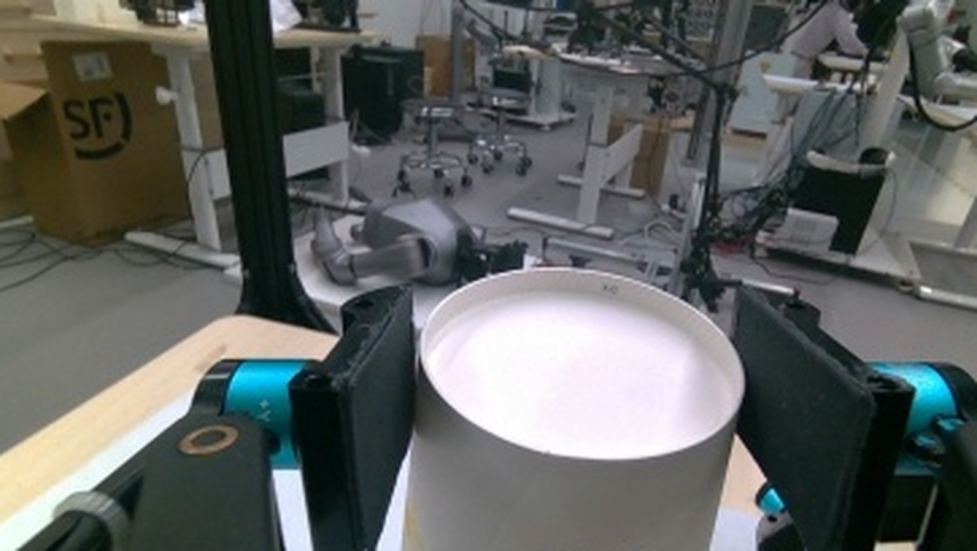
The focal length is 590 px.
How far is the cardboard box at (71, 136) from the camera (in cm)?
181.7
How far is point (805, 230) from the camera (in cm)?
247.4
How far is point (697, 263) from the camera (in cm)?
167.5
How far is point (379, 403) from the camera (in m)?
0.078
